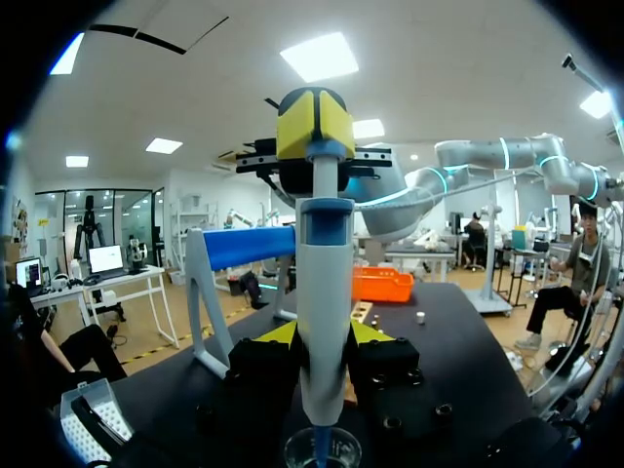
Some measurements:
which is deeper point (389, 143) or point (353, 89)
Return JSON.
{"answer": "point (389, 143)"}

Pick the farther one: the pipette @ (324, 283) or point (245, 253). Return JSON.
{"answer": "point (245, 253)"}

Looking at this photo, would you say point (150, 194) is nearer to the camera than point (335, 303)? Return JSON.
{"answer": false}

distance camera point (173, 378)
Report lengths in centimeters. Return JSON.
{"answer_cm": 25.3}

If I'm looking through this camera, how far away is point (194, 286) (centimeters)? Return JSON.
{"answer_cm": 30.2}

